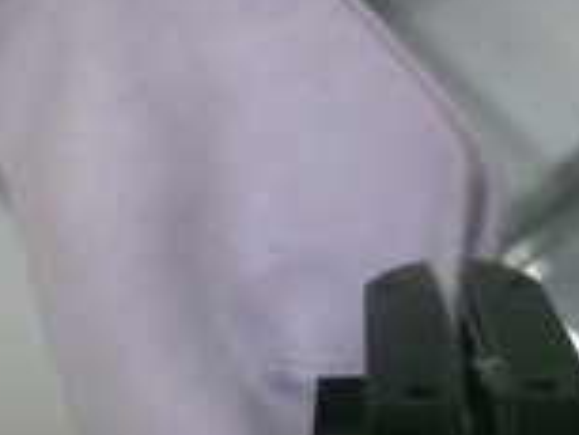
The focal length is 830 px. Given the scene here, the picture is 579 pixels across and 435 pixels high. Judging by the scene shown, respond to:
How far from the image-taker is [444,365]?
7.8cm

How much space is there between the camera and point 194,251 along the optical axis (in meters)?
0.13

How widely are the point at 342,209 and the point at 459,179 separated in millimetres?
20

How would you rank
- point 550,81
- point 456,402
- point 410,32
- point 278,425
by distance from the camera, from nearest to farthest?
point 456,402
point 278,425
point 550,81
point 410,32

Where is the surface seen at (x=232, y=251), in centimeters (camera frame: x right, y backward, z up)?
(-0.9, -13.5, -0.6)

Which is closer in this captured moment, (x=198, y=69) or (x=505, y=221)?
(x=505, y=221)

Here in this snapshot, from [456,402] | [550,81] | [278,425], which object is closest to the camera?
[456,402]

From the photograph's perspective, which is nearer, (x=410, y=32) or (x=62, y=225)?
(x=62, y=225)

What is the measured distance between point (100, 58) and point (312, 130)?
4.7 centimetres

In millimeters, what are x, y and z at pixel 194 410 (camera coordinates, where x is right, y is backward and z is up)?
(-12, -109, -26)

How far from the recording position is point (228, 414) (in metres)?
0.11

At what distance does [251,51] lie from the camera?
0.17 meters

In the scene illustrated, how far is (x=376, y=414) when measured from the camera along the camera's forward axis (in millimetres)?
73

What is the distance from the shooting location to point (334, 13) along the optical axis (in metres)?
0.17

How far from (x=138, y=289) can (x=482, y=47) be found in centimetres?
9.1

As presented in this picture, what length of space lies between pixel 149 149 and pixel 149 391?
50 mm

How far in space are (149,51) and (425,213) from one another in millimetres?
72

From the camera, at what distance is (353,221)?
0.435ft

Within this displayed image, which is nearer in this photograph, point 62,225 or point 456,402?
point 456,402

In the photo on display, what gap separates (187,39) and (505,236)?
7.6 cm

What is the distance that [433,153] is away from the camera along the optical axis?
13.5cm

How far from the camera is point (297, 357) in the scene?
0.392 ft

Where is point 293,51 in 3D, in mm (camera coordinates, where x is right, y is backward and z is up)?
(1, -166, 32)
